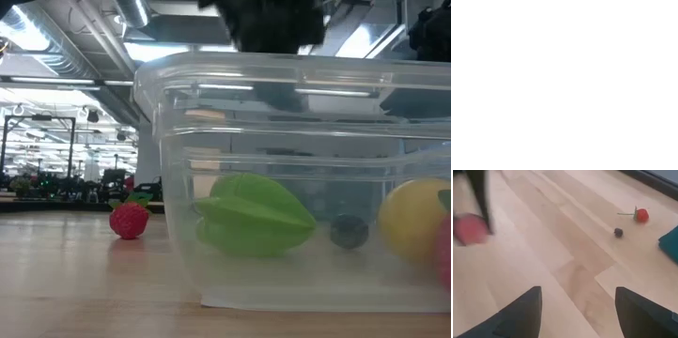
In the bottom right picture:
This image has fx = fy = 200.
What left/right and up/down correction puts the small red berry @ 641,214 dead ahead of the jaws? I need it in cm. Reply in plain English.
Just 12.9 centimetres right and 1.2 centimetres up.

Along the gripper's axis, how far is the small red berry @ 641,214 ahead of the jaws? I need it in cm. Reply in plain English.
27.1 centimetres ahead.

